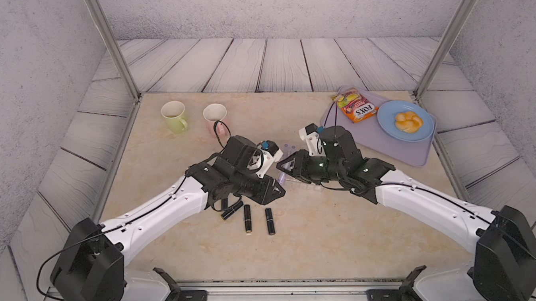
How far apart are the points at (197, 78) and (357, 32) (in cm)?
63.8
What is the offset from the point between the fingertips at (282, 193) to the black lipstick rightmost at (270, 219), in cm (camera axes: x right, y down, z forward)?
-2.9, 10.2, 10.1
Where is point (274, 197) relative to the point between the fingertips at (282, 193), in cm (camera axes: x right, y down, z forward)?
-2.1, -0.1, -3.8
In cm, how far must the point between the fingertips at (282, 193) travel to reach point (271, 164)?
10.6
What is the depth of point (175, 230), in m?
0.877
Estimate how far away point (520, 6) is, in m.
0.781
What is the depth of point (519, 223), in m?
0.438
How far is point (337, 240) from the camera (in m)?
0.857
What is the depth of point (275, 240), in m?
0.857
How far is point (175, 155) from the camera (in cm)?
105.3
